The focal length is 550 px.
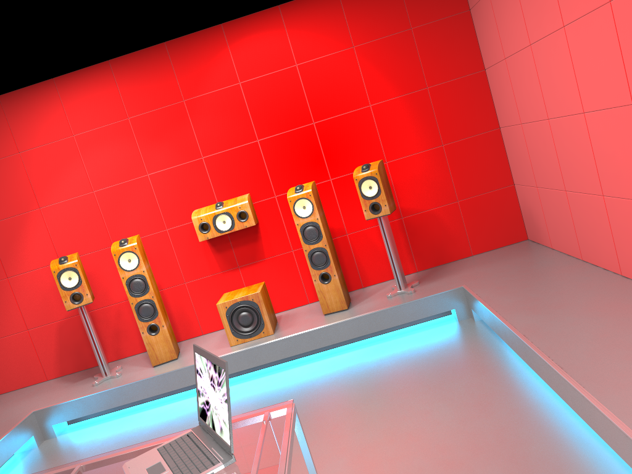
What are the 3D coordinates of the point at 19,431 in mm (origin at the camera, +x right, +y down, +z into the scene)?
(-2160, 1414, 3987)

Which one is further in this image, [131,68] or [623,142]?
[131,68]

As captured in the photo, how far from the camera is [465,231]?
4767mm

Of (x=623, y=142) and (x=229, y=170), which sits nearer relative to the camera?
(x=623, y=142)

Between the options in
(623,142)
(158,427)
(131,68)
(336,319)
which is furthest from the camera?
(131,68)

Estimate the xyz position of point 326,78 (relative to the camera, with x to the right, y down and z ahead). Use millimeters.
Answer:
(91, -1335, 4598)

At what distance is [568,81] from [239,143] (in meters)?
2.59

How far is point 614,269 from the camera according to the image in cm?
336

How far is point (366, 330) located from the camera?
13.4 feet

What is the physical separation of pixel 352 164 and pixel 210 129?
125 centimetres

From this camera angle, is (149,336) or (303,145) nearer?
(149,336)

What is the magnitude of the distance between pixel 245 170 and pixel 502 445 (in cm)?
308

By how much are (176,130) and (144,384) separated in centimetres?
209

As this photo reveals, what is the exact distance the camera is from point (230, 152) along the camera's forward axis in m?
4.69

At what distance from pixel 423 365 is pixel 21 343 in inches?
144

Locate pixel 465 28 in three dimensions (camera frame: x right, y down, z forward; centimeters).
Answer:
(123, -173, 453)

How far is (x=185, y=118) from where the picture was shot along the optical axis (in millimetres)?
4656

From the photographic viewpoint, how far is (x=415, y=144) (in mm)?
4667

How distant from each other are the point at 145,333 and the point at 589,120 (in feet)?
11.4

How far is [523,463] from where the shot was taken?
7.44ft

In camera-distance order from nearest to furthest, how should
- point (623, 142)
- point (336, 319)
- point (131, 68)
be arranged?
point (623, 142) < point (336, 319) < point (131, 68)

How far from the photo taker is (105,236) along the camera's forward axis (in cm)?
480

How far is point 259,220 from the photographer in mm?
4774
